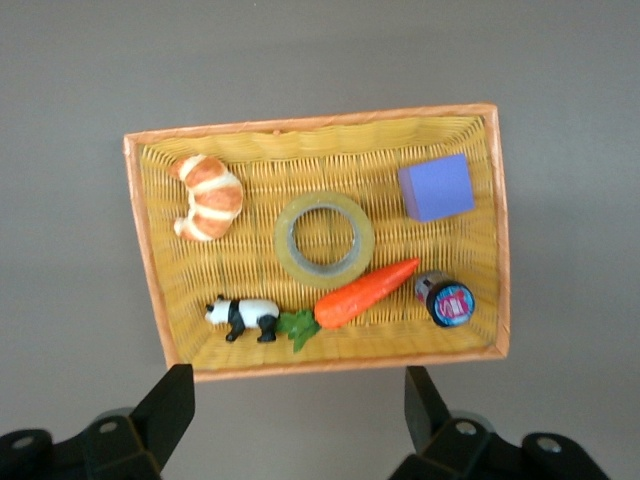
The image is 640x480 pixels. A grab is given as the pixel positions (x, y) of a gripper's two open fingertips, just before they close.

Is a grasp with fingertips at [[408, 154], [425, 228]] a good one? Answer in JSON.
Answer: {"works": true}

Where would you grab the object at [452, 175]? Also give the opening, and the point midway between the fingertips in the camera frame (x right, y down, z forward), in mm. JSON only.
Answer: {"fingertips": [[439, 150], [447, 218]], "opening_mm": 77, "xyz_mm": [136, -67, 437]}

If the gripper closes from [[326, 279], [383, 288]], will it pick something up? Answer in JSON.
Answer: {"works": false, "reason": "finger_hits_object"}

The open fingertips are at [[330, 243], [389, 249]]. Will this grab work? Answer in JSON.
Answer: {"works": true}

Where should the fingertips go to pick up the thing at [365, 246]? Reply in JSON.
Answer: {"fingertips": [[267, 241], [303, 239]]}

